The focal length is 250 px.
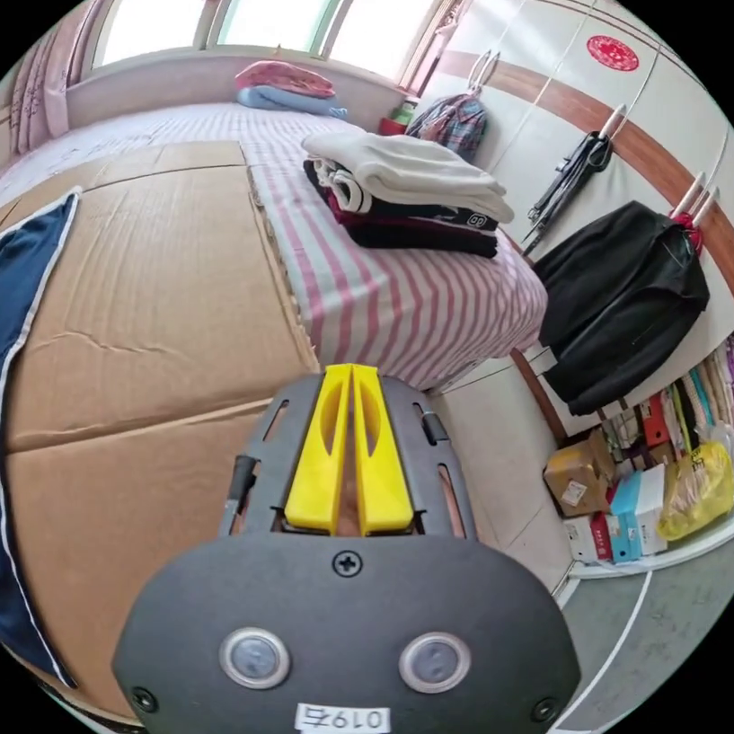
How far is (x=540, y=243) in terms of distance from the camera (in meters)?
1.097

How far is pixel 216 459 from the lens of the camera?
4.35 inches

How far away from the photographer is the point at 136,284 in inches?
5.48

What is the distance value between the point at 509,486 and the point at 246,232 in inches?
50.52

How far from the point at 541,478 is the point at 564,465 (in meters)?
0.150

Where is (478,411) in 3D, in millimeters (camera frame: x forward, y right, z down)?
(1102, 519, 205)

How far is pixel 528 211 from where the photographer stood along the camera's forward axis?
3.511ft

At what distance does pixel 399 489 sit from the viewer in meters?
0.066

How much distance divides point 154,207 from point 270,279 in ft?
0.658

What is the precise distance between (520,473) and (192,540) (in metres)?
1.329

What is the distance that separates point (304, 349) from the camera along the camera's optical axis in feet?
0.546

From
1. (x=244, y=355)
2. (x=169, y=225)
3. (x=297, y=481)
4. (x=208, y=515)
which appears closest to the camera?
(x=297, y=481)

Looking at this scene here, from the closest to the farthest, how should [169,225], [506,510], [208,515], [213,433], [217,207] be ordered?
[208,515], [213,433], [169,225], [217,207], [506,510]

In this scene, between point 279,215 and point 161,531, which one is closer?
point 161,531

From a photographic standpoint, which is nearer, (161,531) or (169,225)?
(161,531)

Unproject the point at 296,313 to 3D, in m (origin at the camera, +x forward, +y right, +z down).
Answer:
(0.180, -0.052, -0.040)

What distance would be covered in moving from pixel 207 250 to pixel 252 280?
2.41 inches

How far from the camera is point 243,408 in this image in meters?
0.130

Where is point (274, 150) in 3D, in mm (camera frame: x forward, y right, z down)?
(439, -207, -509)

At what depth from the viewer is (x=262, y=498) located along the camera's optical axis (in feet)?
0.197

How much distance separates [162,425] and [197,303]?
0.297ft

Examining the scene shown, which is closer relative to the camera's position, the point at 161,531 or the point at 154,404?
the point at 161,531

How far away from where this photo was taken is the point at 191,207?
210 mm
